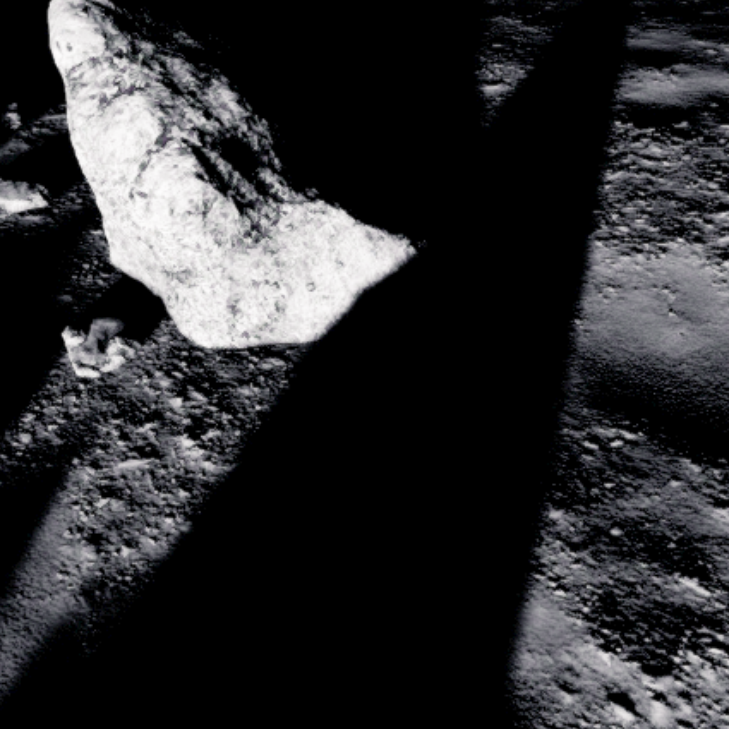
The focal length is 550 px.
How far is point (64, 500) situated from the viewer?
9.81 ft

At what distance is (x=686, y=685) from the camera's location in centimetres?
237

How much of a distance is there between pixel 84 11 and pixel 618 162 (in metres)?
3.85

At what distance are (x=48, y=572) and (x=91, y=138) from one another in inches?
92.6

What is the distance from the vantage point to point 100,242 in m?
4.26

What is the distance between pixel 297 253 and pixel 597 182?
251 centimetres

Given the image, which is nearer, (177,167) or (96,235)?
(177,167)

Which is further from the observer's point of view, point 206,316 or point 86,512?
point 206,316

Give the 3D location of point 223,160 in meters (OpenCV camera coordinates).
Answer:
(-0.82, -1.18, 3.17)

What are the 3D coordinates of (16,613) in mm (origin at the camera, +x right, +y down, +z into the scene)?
(-1736, 1236, 2638)

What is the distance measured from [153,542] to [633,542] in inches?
96.8

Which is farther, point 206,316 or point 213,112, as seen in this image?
point 206,316

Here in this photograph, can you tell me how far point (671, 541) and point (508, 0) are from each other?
6.39 meters

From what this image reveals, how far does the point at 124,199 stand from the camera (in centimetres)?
313

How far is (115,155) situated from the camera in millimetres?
3005

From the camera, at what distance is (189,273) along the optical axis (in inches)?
134

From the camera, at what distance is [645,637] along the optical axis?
2494 mm

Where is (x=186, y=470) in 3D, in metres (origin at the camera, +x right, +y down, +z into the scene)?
(-1.03, 0.61, 3.10)

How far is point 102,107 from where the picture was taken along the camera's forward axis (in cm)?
300

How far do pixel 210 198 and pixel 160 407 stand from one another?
129cm

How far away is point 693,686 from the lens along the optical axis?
237cm

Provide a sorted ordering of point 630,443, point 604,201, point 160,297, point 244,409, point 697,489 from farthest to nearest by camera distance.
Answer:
1. point 604,201
2. point 160,297
3. point 244,409
4. point 630,443
5. point 697,489

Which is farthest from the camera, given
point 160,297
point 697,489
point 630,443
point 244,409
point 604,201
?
point 604,201
